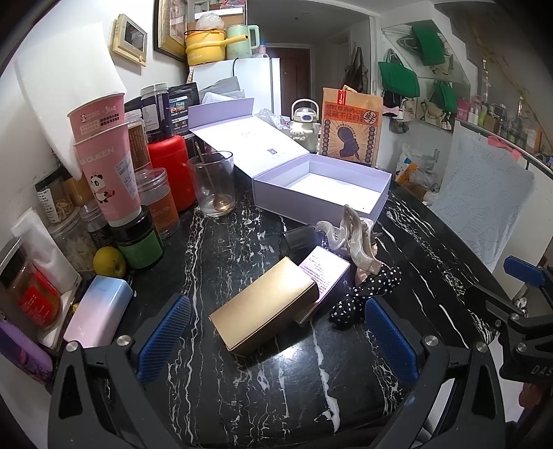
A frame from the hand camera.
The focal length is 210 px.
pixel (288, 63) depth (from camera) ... 297.3 centimetres.
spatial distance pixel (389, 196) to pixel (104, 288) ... 58.4 centimetres.
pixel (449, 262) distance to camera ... 26.9 centimetres.
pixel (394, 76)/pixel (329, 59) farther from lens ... Pixel (329, 59).
